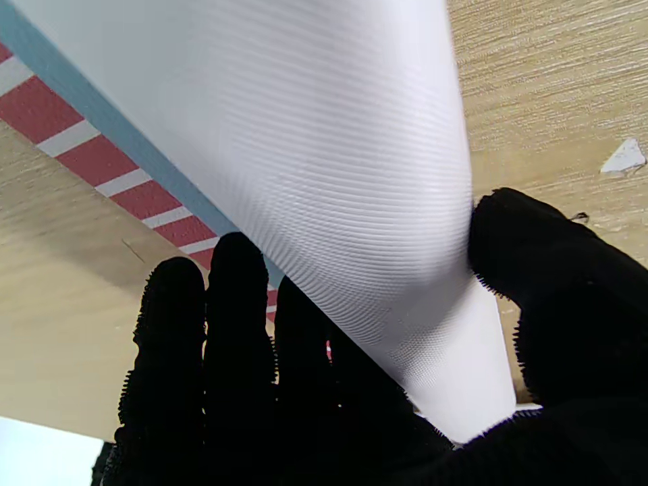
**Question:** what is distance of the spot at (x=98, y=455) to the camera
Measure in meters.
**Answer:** Approx. 0.699 m.

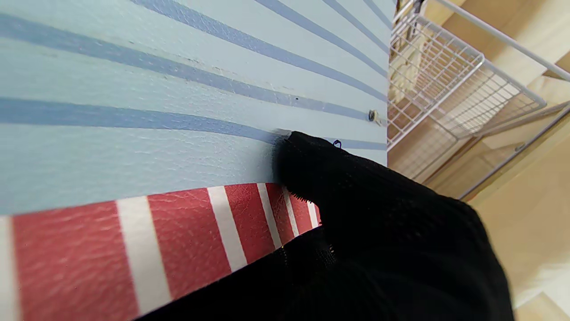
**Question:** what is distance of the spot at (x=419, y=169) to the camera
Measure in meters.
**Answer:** Approx. 0.436 m.

